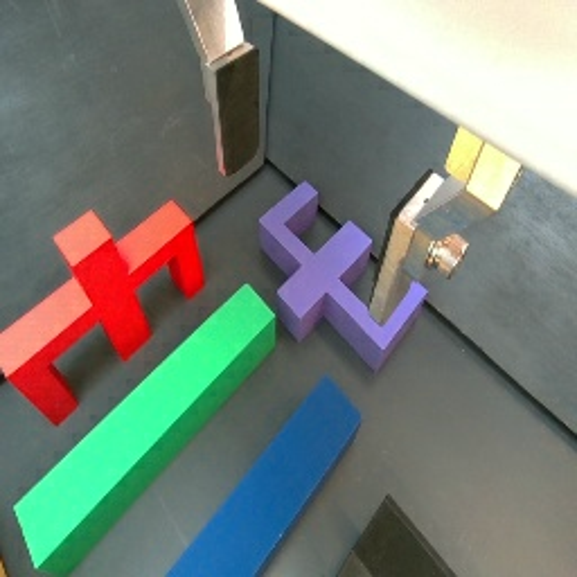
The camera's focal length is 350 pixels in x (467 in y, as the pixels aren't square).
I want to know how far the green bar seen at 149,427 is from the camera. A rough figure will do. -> Close to 0.25 meters.
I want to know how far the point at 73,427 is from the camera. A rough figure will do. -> Close to 0.28 meters.
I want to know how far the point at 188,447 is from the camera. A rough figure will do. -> Close to 0.28 meters.
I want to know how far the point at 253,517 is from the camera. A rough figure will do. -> Close to 0.22 meters.
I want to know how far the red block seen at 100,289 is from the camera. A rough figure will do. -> Close to 0.26 meters.
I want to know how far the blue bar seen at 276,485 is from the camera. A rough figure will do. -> Close to 0.23 meters.
